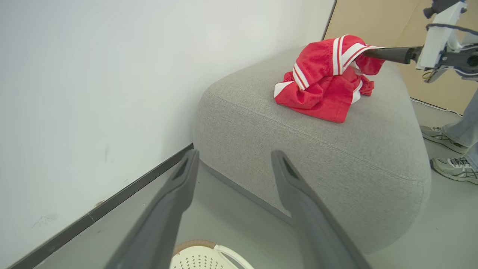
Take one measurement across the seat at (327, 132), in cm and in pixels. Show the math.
Physical size ~ 48.1 cm
Endpoints: (221, 79), (430, 184)
Apparent size = sqrt((430 - 221)**2 + (184 - 79)**2) = 234 px
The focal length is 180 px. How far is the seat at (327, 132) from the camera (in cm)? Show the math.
Depth = focal length * physical size / apparent size = 180 * 48.1 / 234 = 37.0 cm
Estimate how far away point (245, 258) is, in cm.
45.6
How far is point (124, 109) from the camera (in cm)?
42.2
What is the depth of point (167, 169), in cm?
65.3
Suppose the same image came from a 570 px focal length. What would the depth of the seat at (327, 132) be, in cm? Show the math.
Depth = focal length * physical size / apparent size = 570 * 48.1 / 234 = 117.2 cm
